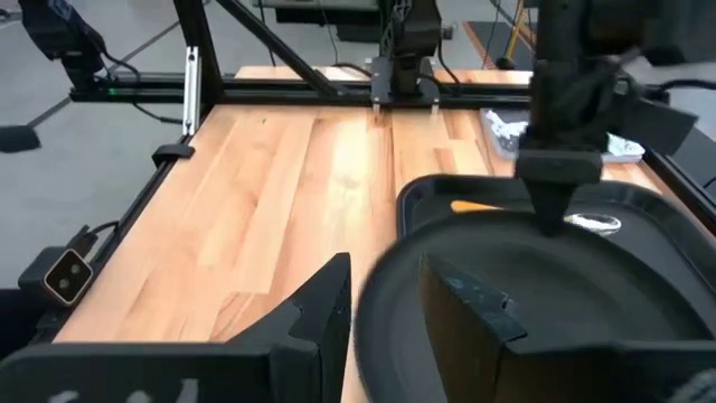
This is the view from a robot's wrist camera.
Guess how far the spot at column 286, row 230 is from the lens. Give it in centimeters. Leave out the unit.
45.8

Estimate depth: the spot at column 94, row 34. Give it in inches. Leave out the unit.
26.0

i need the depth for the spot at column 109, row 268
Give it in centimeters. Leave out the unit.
41.3

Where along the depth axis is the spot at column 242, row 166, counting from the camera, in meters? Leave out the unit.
0.557

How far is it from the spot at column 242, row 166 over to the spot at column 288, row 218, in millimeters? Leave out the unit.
143

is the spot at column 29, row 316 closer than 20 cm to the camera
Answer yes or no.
no

